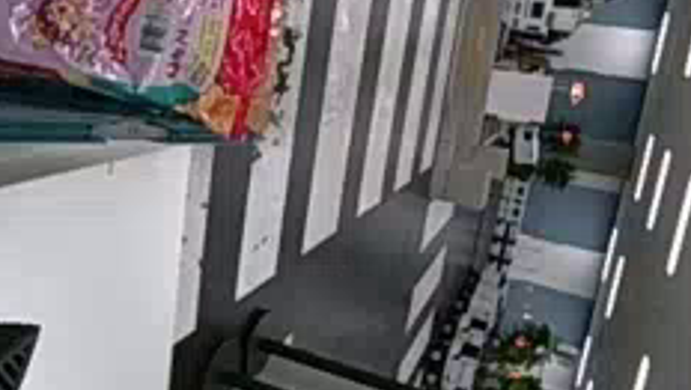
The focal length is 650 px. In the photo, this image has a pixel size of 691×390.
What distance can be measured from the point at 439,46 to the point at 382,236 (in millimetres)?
1787

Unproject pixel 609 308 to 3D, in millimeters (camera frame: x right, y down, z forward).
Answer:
(4787, 2059, 12620)

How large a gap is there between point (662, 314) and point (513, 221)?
702.3 cm

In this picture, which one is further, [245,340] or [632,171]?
[632,171]

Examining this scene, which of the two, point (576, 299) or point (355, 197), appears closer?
point (355, 197)

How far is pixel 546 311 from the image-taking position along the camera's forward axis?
51.066 ft

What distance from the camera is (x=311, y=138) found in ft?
10.523

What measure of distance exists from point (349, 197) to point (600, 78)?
12.100m

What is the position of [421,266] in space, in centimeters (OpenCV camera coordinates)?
(82.1, 78.9, 743.8)

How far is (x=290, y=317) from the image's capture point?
11.588 feet

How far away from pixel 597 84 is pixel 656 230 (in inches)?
222.15

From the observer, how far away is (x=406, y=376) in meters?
8.060

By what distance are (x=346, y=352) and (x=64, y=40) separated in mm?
4780

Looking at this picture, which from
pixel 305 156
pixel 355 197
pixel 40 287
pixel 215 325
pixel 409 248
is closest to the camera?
pixel 40 287

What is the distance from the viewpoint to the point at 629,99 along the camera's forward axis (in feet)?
47.348

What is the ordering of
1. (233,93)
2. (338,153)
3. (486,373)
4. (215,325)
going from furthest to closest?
(486,373) → (338,153) → (215,325) → (233,93)

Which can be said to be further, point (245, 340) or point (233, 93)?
point (245, 340)

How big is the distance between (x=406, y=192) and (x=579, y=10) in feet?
17.083

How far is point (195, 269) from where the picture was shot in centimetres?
237.5

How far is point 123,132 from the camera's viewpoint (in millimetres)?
348

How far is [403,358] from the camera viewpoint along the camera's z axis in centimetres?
765.4

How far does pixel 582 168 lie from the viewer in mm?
14931

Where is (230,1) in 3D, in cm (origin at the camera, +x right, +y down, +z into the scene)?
(-7.1, -12.0, 38.8)
